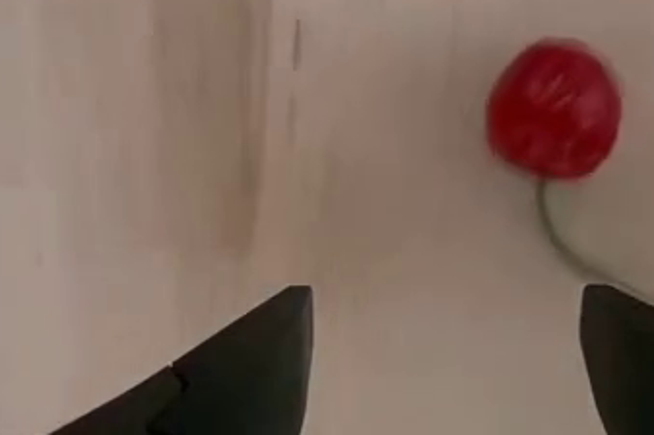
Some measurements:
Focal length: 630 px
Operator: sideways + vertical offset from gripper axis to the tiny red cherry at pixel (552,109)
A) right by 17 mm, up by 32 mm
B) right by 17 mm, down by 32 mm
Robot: A) right by 17 mm, up by 32 mm
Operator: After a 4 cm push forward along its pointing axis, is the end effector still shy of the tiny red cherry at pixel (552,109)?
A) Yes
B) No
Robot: B) No
